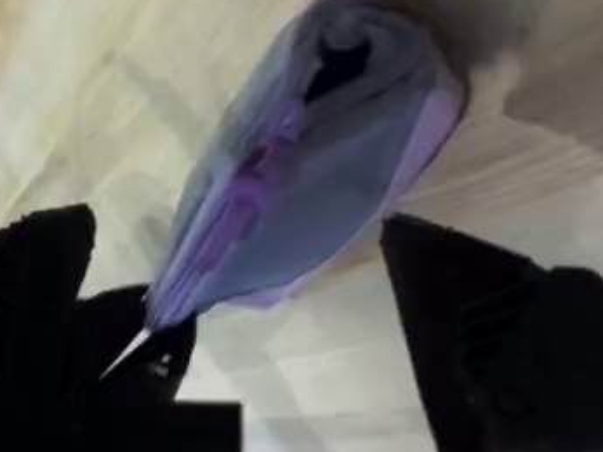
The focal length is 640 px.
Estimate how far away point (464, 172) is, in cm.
28.1
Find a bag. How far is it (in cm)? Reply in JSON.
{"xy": [341, 115], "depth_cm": 22.9}
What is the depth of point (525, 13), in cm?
23.3
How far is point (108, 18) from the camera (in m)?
0.400
